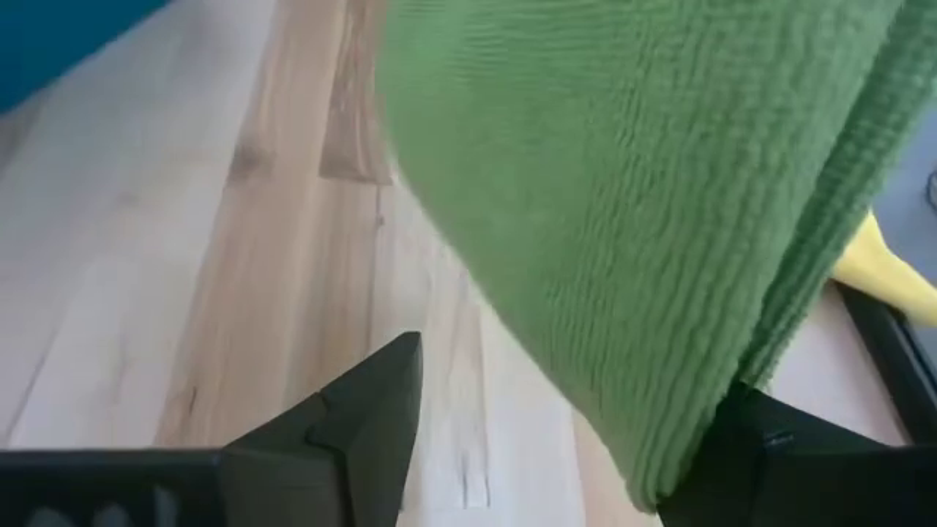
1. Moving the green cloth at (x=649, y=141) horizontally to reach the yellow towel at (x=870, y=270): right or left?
right
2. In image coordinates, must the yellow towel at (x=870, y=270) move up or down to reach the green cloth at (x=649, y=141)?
up
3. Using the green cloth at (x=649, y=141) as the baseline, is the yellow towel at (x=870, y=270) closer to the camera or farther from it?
farther
